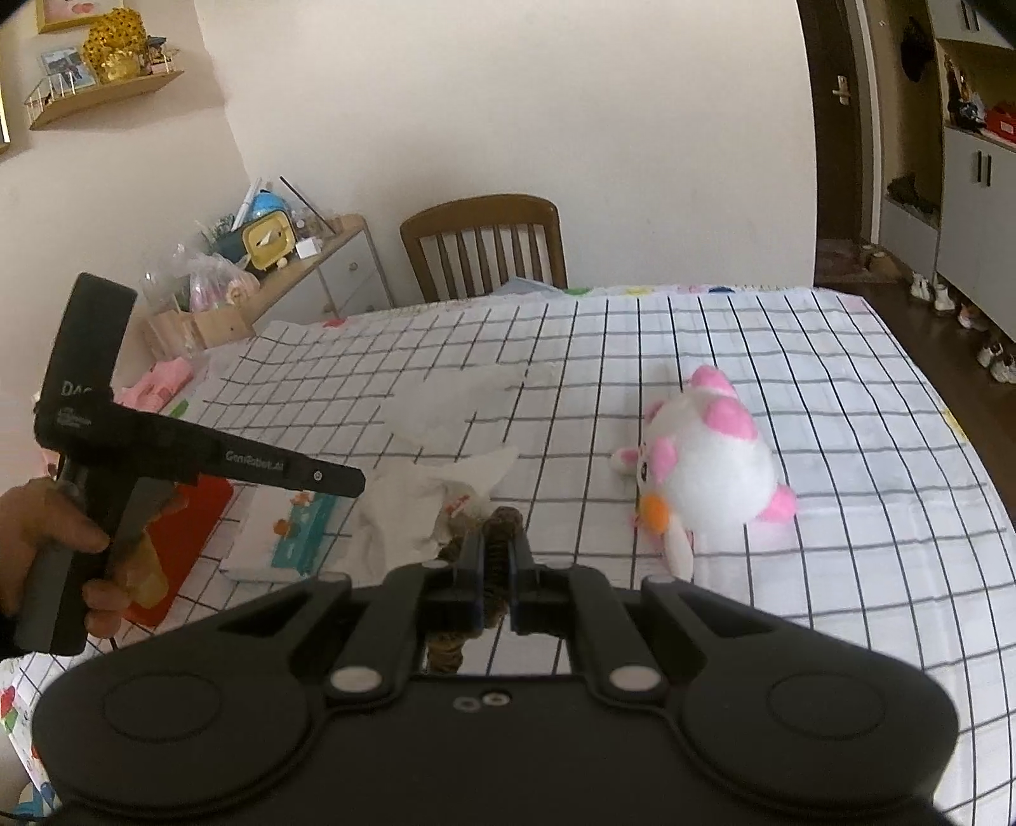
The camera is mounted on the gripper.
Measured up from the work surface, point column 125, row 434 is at 20cm.
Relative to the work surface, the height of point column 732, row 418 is 9cm.
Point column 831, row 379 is 0cm above the work surface.
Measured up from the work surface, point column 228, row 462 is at 17cm.
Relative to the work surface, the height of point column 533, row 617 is 17cm.
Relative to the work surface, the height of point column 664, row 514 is 4cm.
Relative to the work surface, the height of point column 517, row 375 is 0cm.
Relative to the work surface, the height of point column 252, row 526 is 2cm.
